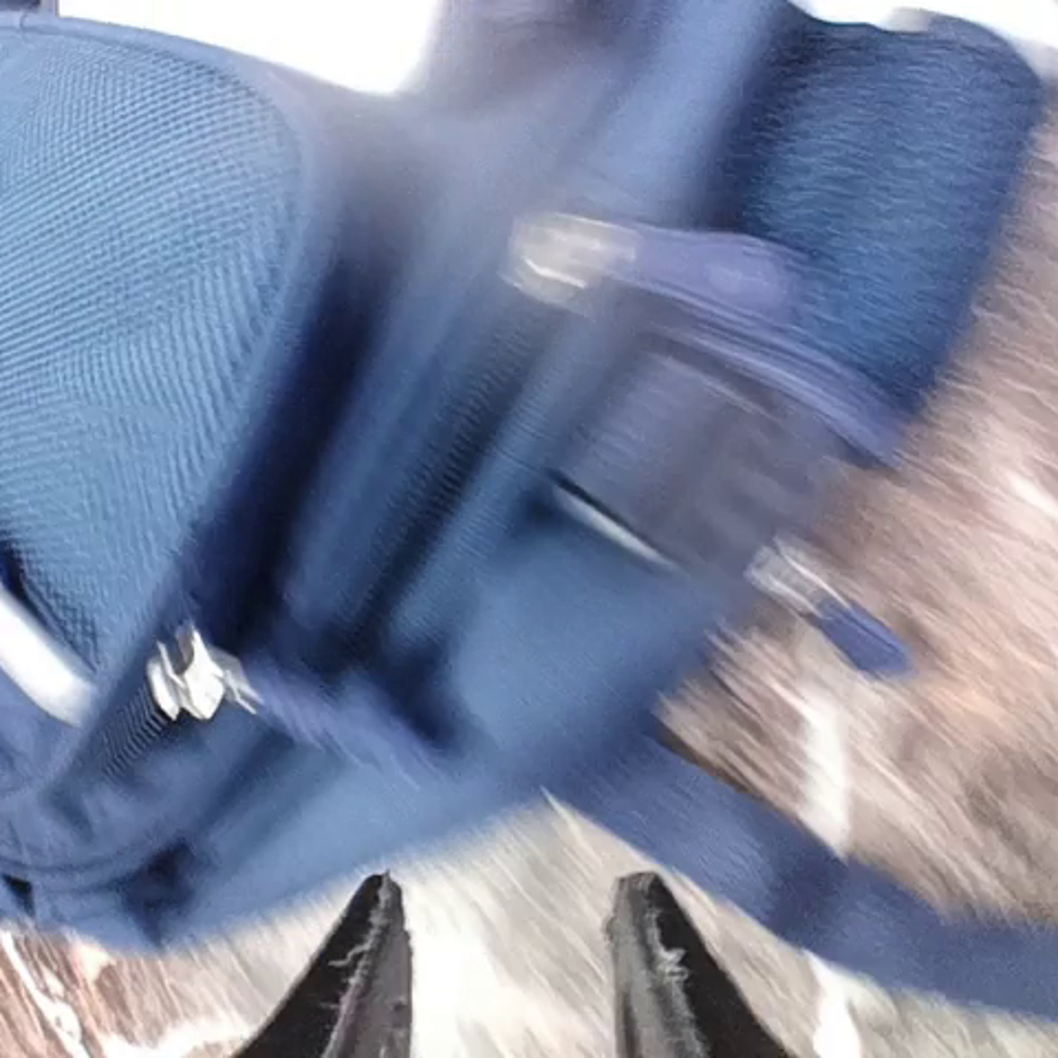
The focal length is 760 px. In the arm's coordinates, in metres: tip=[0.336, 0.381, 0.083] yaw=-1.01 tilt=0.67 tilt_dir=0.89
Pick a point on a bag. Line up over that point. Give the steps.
Bag: pixel (314, 446)
Spot straight below the gripper: (589, 820)
Error right in the image ≈ -0.030 m
Error up in the image ≈ 0.066 m
Image right, in the arm's axes = (cos(yaw), sin(yaw)) = (cos(-1.01), sin(-1.01)) = (0.532, -0.847)
Image up, in the arm's axes = (-sin(yaw), cos(yaw)) = (0.847, 0.532)
Move = error right × image right + error up × image up = -0.030 × (0.532, -0.847) + 0.066 × (0.847, 0.532) = (0.040, 0.061) m
Target = tip + move = (0.336, 0.381) + (0.040, 0.061) = (0.376, 0.442) m
Length of the move = √(0.040² + 0.061²) = 0.073 m
Lined up before moving (within 0.02 m)? 0.073 ≥ 0.02, so no
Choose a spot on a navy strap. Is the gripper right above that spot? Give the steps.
Navy strap: pixel (843, 909)
Spot straight below the gripper: (589, 820)
Error right in the image ≈ 0.056 m
Error up in the image ≈ -0.021 m
Image right, in the arm's axes = (cos(yaw), sin(yaw)) = (cos(-1.01), sin(-1.01)) = (0.532, -0.847)
Image up, in the arm's axes = (-sin(yaw), cos(yaw)) = (0.847, 0.532)
Move = error right × image right + error up × image up = 0.056 × (0.532, -0.847) + (-0.021) × (0.847, 0.532) = (0.012, -0.059) m
Target = tip + move = (0.336, 0.381) + (0.012, -0.059) = (0.348, 0.322) m
Length of the move = √(0.012² + (-0.059)²) = 0.060 m
Lined up (within 0.02 m)? 0.060 ≥ 0.02, so no
